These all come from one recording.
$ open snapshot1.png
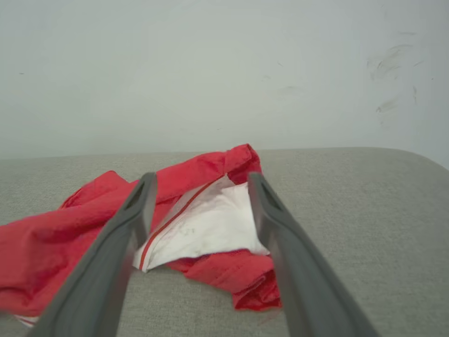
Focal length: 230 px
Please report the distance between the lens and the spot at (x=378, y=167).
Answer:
352 mm
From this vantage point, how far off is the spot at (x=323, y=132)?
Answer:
560 mm
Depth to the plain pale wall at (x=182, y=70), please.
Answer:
502 mm
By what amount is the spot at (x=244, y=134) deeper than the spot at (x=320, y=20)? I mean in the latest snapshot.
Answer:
122 mm
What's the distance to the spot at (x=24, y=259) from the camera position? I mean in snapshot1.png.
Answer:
169 mm
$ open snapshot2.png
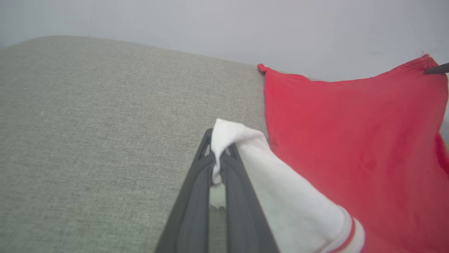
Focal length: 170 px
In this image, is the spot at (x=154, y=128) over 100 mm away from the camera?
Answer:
yes
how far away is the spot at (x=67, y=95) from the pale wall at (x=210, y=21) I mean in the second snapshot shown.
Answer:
410 mm
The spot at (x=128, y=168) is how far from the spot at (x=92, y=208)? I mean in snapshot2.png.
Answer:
38 mm
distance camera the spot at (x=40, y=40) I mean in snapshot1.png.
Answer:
473 mm
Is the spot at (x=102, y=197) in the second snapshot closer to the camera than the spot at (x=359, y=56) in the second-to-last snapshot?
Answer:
yes
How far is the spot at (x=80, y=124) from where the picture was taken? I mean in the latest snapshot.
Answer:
173 mm
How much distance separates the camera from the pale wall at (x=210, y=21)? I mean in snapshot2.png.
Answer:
486 mm
